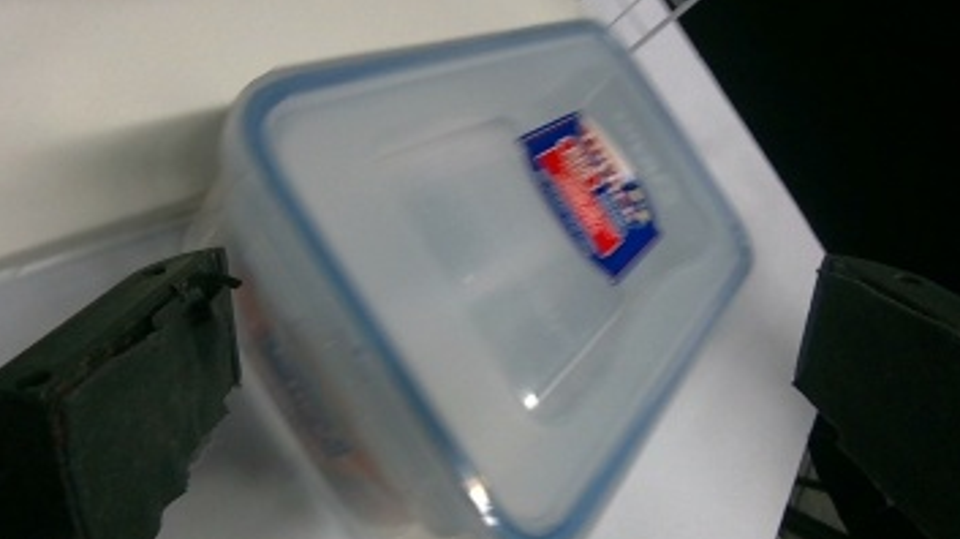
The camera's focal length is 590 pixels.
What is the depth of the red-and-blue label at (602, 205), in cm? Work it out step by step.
Physical size ≈ 5.0 cm
Opposite edges: (550, 122), (634, 255)
Size in pixels = √((634 − 550)² + (255 − 122)²) = 157 px
Distance = focal length × physical size / size in pixels = 590 × 5.0 / 157 = 18.8 cm
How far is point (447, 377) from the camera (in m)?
0.123
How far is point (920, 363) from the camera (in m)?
0.072
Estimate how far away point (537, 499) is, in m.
0.123
